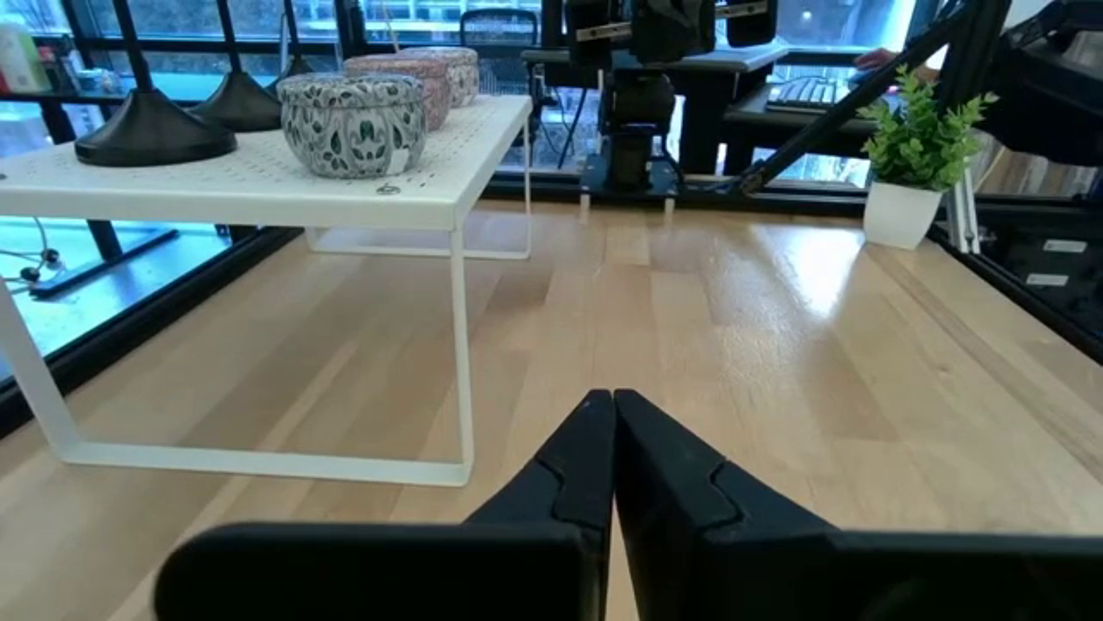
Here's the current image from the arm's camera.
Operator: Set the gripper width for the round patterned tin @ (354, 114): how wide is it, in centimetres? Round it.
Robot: Approximately 4 cm.
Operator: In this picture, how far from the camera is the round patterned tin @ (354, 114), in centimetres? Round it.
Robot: Depth: 23 cm.
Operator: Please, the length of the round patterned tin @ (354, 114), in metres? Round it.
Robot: My estimate is 0.06 m.
